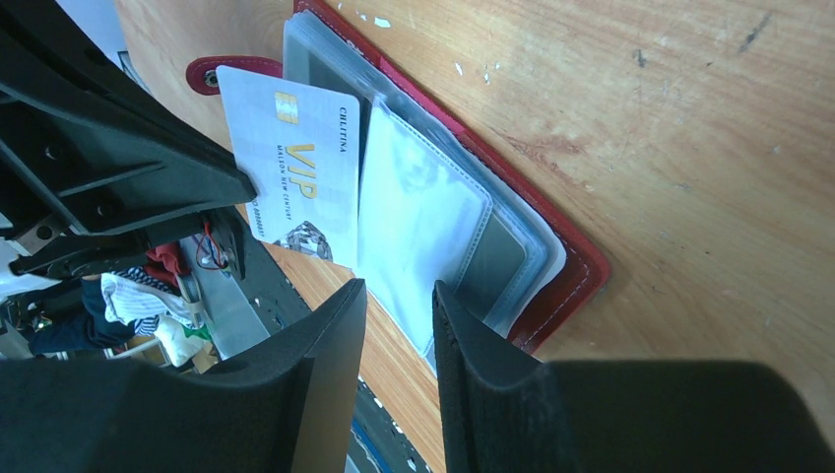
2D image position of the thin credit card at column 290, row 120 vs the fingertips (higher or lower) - Higher
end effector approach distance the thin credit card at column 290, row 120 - 52 millimetres
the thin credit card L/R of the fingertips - Left
